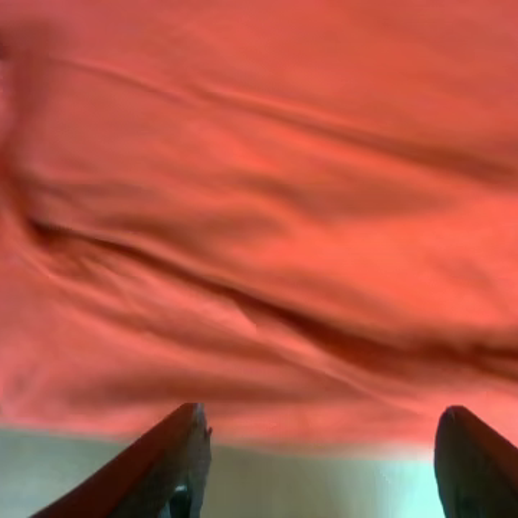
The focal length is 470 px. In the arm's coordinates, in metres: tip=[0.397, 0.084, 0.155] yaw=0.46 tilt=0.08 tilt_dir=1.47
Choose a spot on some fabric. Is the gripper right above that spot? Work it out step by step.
Fabric: at (333, 216)
Going straight down, the gripper lands at: (309, 215)
Error right in the image ~ 0.013 m
Error up in the image ~ -0.001 m
Image right, in the arm's axes = (cos(yaw), sin(yaw)) = (cos(0.46), sin(0.46)) = (0.896, 0.444)
Image up, in the arm's axes = (-sin(yaw), cos(yaw)) = (-0.444, 0.896)
Move = error right * image right + error up * image up = 0.013 * (0.896, 0.444) + (-0.001) * (-0.444, 0.896) = (0.012, 0.005) m
Goal = tip + move = (0.397, 0.084) + (0.012, 0.005) = (0.409, 0.089) m
Distance to move = sqrt(0.012**2 + 0.005**2) = 0.013 m
Lined up (within 0.02 m)? 0.013 < 0.02, so yes
